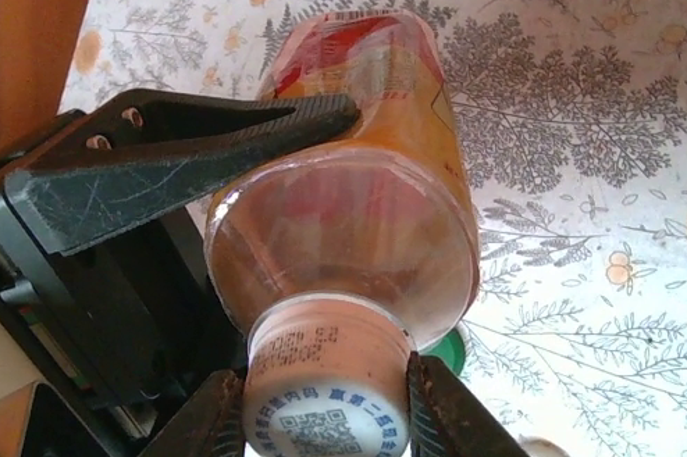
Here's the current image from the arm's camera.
the printed code at pixel 320,434 position wrt fingertips (m): 0.001 to the left / 0.003 down / 0.007 back
camera-to-white cap at pixel 327,397 distance (m): 0.086
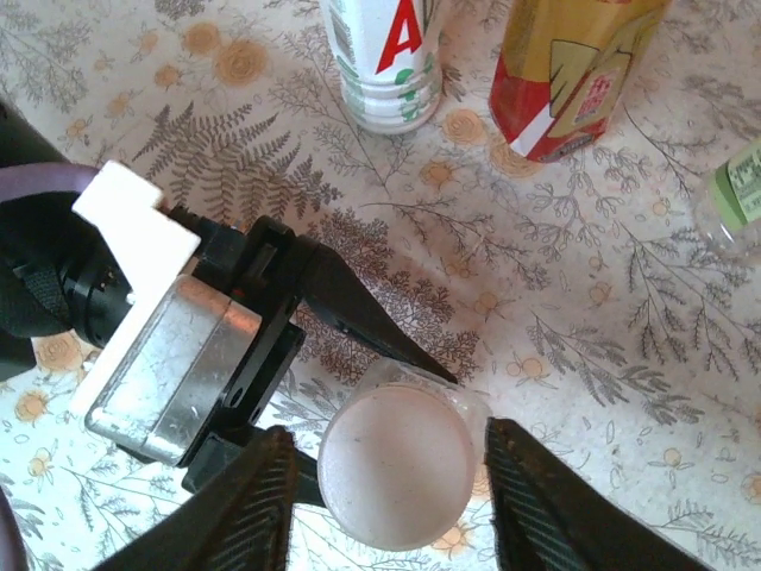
the translucent white bottle cap at pixel 397,457 position wrt fingertips (m): 0.002 to the right / 0.016 down / 0.011 forward
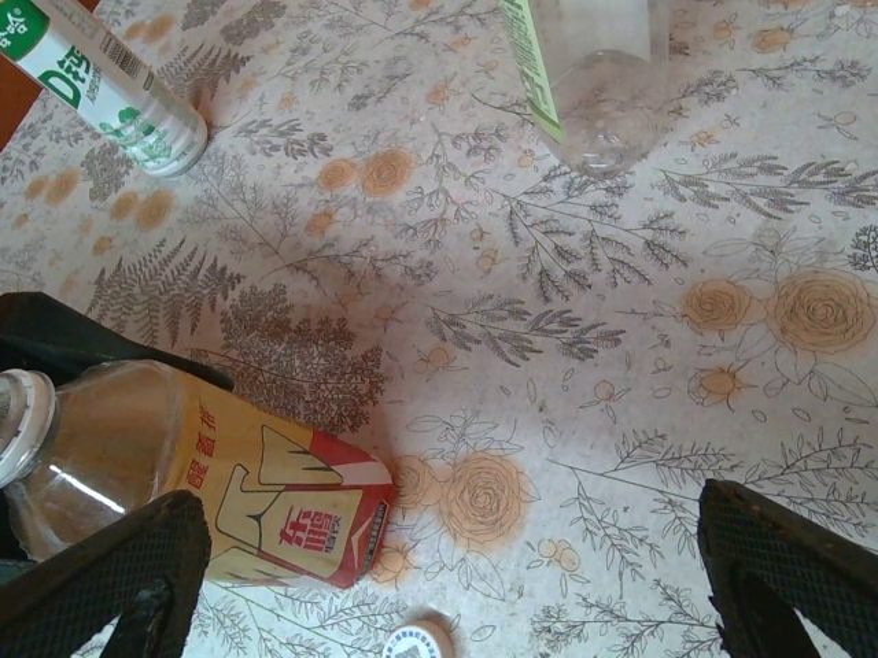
the printed code at pixel 120,55 position wrt fingertips (m): 0.228 to the left / 0.079 up / 0.346 forward
